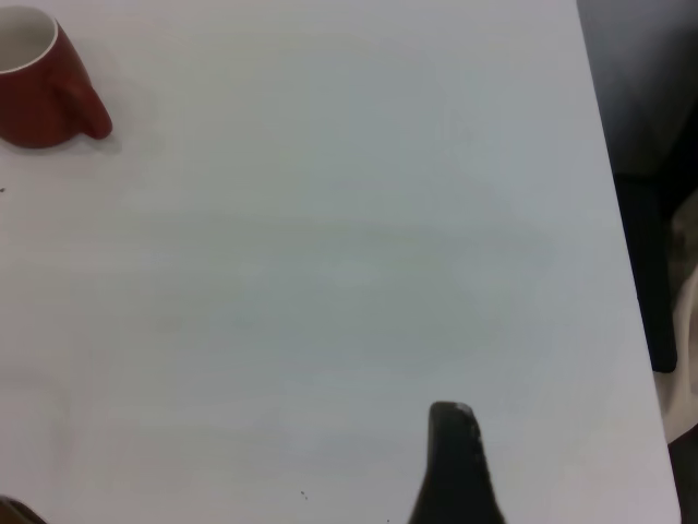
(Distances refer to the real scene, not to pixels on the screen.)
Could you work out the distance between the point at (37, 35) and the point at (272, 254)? 26.2cm
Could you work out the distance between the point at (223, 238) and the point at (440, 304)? 18.1cm
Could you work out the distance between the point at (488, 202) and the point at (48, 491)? 39.5cm
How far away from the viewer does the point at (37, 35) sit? 54.4cm
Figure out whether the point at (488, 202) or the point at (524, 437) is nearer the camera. the point at (524, 437)
